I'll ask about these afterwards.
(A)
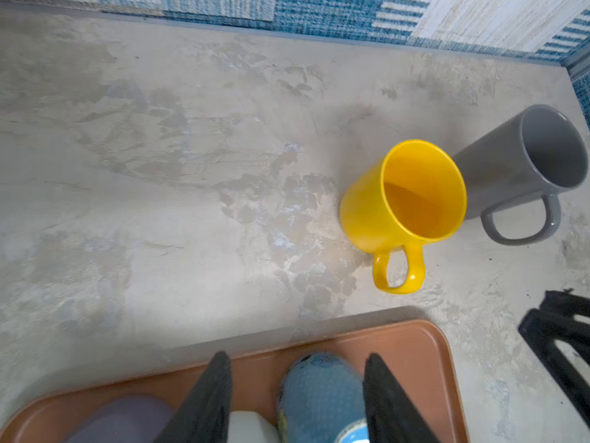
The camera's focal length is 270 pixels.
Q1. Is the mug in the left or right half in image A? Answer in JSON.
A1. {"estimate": "right"}

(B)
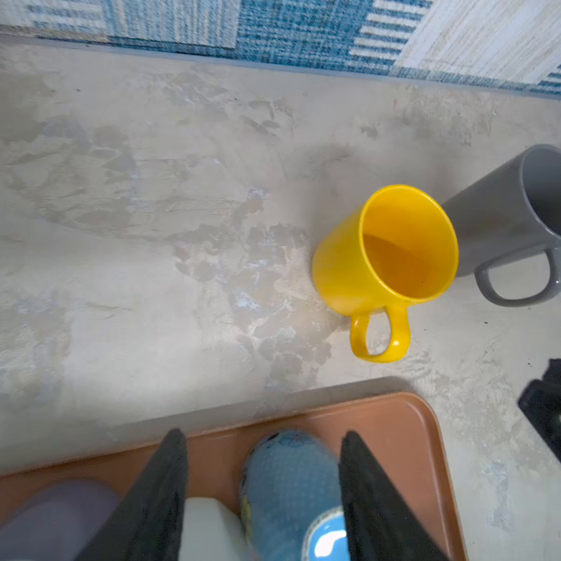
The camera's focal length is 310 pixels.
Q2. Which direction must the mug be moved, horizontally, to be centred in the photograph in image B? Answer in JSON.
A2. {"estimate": "left"}

